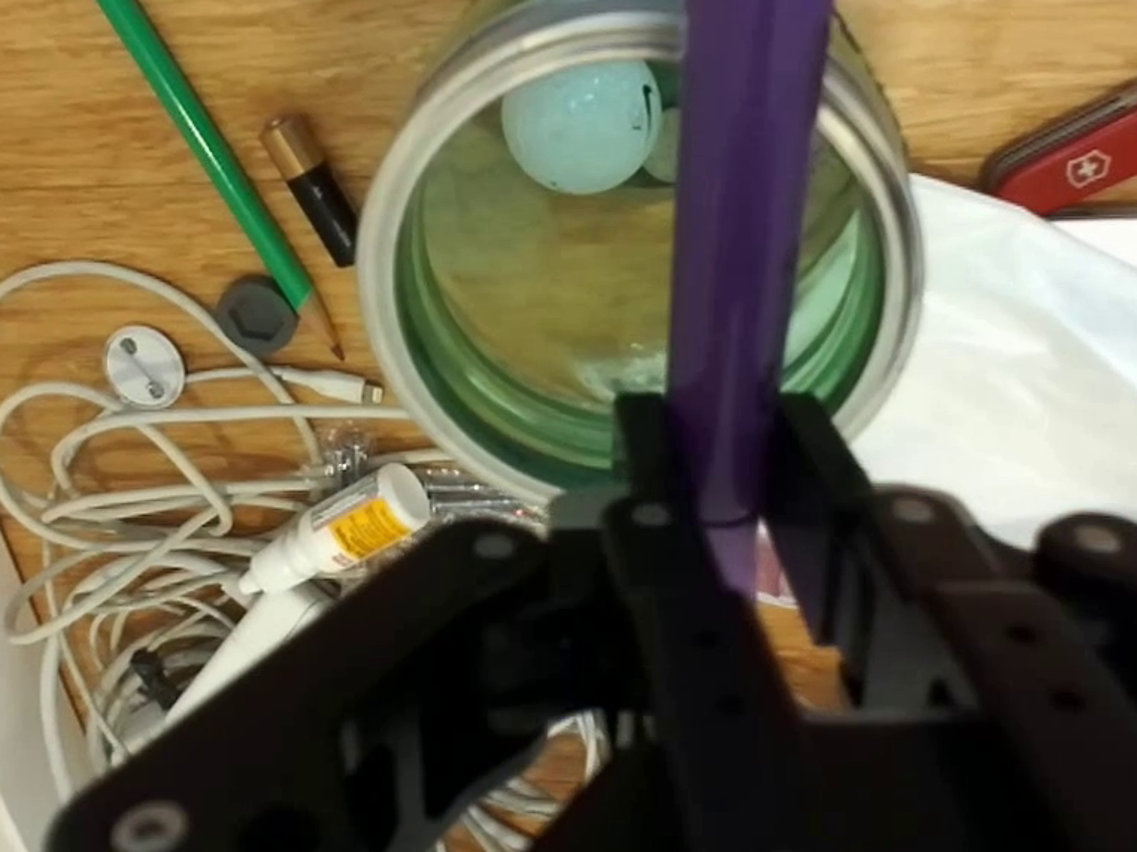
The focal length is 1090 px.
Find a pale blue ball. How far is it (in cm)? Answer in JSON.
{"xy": [581, 117], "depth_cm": 28.0}
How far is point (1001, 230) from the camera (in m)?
0.30
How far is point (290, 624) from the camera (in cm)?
37.8
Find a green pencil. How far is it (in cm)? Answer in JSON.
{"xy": [223, 172], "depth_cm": 33.8}
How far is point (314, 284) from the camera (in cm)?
36.1
